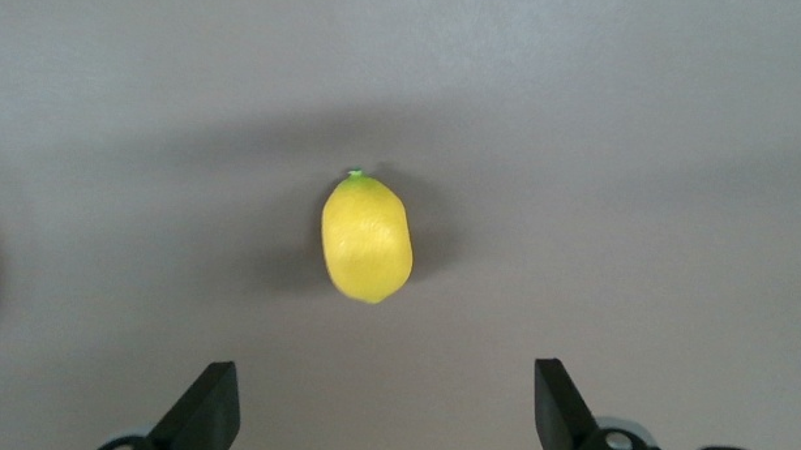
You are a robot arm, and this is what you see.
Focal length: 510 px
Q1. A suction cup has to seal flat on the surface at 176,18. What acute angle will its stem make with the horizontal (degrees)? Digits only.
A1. 90

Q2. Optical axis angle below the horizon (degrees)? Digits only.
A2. 74

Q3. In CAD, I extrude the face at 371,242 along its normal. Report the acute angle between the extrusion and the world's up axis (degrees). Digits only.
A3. 11

